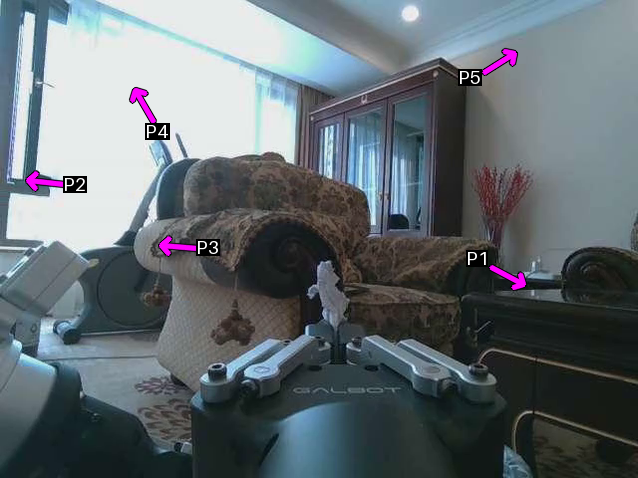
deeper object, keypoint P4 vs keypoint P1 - keypoint P4
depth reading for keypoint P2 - 2.61 m
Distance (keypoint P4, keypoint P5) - 2.93 m
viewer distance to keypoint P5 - 2.87 m
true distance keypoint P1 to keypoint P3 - 1.65 m
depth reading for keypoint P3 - 1.28 m
